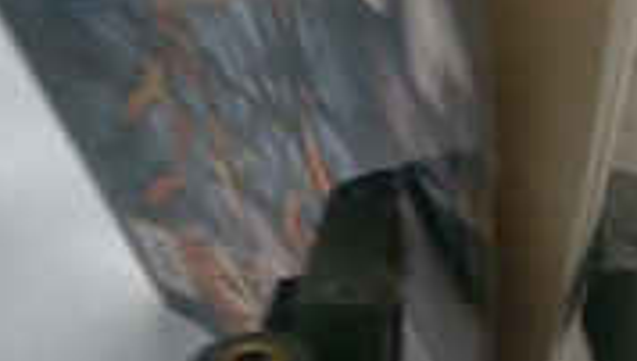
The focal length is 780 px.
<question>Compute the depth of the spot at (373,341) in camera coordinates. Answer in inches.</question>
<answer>2.9 in</answer>
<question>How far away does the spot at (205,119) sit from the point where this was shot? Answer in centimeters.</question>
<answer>19.1 cm</answer>
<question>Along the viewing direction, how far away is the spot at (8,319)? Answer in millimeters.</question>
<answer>332 mm</answer>
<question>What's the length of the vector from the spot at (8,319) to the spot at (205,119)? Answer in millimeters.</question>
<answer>185 mm</answer>
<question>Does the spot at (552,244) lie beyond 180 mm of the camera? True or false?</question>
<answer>false</answer>
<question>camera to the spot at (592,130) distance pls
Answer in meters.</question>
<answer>0.074 m</answer>
